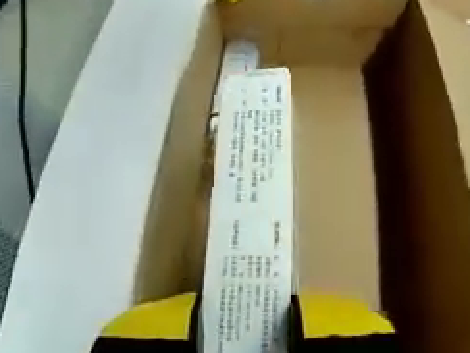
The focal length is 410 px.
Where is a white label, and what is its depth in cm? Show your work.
Position in the image: (251, 249)
Edges: (208, 229), (291, 232)
Span in pixels = √((291 − 208)² + (232 − 229)²) = 83 px
Real span ≈ 2.6 cm
Depth = focal length × real span ÷ span in pixels = 410 × 2.6 ÷ 83 = 12.8 cm
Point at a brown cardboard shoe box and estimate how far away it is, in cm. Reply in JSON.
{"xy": [457, 207], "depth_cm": 18.7}
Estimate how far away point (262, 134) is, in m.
0.141
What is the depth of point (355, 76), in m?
0.339
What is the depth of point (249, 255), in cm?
11.9
